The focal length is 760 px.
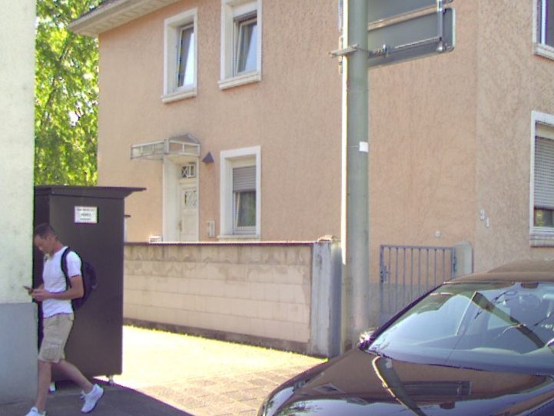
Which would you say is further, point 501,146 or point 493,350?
point 501,146

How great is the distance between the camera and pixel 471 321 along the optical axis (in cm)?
528

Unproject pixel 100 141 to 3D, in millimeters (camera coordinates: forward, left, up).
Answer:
(20770, 4865, 1738)

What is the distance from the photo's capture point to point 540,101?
45.3 feet

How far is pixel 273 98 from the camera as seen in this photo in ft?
52.0

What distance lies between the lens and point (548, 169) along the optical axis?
14380mm

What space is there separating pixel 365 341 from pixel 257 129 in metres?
11.8

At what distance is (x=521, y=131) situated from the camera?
13.3 metres

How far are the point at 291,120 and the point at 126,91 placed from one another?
6.27 m

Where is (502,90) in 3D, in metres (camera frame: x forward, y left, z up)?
(12.93, -3.67, 1.84)

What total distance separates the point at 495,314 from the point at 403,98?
27.9ft

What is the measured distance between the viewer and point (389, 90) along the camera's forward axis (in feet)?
45.2

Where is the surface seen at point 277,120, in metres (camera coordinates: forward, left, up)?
(15.73, 0.02, 1.71)

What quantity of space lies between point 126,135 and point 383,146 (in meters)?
8.45

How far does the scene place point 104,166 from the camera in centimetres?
2058

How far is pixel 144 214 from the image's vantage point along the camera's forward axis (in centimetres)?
1913

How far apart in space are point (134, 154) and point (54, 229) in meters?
11.8

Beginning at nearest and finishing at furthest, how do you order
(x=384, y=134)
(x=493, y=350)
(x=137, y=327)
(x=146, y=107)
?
(x=493, y=350) < (x=137, y=327) < (x=384, y=134) < (x=146, y=107)

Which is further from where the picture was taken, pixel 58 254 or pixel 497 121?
pixel 497 121

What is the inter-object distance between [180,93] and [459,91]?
7.49 meters

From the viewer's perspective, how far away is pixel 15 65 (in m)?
7.05

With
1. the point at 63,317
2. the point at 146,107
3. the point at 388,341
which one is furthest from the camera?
the point at 146,107

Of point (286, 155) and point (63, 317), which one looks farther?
point (286, 155)
